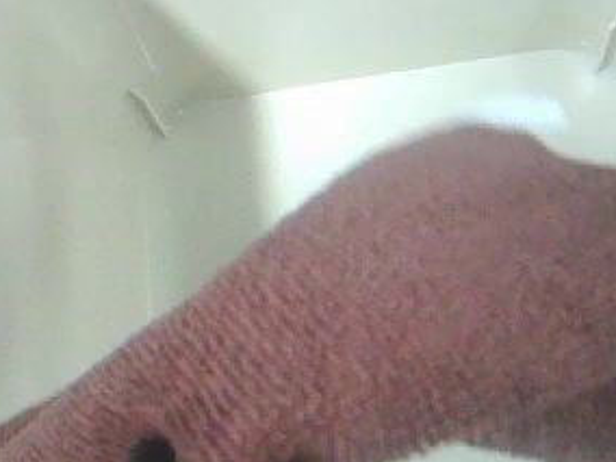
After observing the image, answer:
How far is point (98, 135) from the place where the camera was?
1.427ft

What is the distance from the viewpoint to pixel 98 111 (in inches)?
17.17

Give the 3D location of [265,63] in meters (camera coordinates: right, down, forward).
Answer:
(-0.019, -0.073, 0.473)

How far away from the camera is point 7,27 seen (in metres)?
0.348

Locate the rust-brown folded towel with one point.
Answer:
(463, 296)

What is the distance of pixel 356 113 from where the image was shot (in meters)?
0.486

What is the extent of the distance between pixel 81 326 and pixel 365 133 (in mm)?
164

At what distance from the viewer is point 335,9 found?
0.441m

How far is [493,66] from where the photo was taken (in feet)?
1.592

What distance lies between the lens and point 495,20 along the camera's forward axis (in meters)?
0.459

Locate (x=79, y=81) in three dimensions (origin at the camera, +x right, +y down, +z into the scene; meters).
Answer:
(-0.088, -0.058, 0.414)

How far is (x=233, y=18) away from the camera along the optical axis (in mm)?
440

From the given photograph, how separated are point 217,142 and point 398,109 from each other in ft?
0.266
